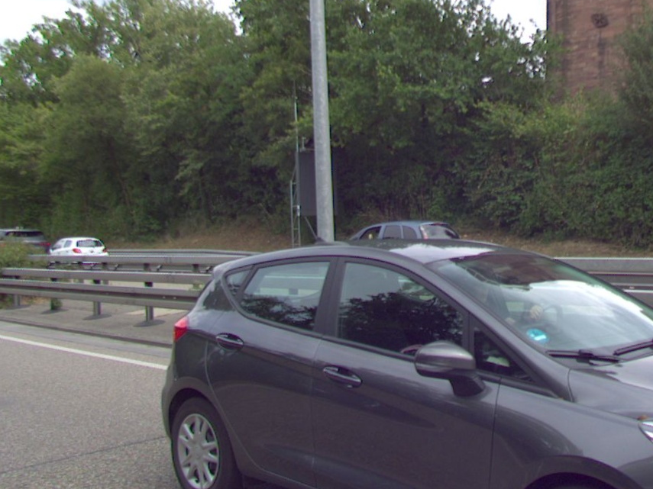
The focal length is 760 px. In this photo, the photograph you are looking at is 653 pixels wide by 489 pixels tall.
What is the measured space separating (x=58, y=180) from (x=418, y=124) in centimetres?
4012

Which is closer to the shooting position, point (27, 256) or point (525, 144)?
point (27, 256)

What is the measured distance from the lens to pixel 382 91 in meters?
30.5

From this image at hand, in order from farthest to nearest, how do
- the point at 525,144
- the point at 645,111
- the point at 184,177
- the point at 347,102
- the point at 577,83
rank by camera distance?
the point at 184,177, the point at 577,83, the point at 347,102, the point at 525,144, the point at 645,111

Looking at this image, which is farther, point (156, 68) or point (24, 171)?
point (24, 171)

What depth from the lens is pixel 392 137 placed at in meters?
31.4

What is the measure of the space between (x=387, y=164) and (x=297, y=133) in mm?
5231

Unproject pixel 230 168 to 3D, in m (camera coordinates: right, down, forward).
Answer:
(-5.28, -4.21, 44.56)

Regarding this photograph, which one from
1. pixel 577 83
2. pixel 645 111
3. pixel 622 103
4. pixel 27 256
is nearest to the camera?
pixel 27 256

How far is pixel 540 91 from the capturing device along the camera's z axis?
31216mm

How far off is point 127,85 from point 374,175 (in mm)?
18910

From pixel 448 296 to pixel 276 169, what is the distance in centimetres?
3860

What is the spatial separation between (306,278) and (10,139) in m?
63.1

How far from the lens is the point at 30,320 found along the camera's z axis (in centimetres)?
1347

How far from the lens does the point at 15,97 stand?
73.4 meters

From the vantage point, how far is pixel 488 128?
28495mm

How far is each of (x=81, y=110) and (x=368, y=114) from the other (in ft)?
85.2

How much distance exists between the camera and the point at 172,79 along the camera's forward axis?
150ft

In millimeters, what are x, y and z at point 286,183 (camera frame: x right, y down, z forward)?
(-1737, -2796, 36217)

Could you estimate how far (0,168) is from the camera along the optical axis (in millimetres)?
67203

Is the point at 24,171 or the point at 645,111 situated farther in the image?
the point at 24,171

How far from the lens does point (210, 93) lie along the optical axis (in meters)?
42.0

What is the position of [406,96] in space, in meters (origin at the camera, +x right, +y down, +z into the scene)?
(3.15, -5.56, 29.20)
